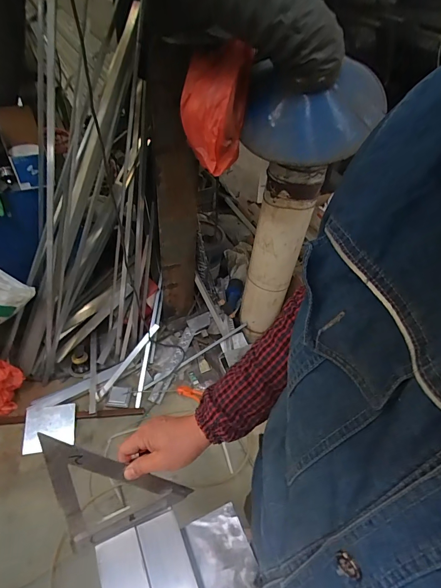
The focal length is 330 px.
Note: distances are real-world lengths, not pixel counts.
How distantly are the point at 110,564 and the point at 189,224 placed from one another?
3.808ft

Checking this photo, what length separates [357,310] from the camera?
0.245 meters

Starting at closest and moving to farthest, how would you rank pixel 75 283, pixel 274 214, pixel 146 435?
pixel 146 435, pixel 274 214, pixel 75 283

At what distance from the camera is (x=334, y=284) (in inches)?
10.41

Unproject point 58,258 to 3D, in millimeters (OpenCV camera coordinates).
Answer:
(-672, -150, 1363)

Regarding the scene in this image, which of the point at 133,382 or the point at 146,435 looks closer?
the point at 146,435

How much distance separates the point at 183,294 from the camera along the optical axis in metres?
1.661

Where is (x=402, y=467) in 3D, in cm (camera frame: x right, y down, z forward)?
(10.9, 10.3, 19.5)

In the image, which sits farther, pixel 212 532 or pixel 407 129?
pixel 212 532

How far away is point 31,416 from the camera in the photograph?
135.2cm

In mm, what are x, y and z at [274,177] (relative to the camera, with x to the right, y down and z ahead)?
(189, -406, 1144)

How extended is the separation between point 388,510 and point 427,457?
45 mm

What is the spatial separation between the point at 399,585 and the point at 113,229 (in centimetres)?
165.0

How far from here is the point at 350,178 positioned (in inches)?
10.79

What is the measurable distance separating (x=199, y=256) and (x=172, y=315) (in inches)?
15.36

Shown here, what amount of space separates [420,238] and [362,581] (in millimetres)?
227

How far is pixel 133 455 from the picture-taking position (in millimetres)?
510

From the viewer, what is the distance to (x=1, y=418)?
4.447 feet

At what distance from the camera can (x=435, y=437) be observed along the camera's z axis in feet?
0.600

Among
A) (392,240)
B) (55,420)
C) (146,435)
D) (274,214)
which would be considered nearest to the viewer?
(392,240)

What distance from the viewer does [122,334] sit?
1605mm

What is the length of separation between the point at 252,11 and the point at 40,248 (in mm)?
1043

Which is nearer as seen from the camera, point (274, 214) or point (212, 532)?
point (212, 532)
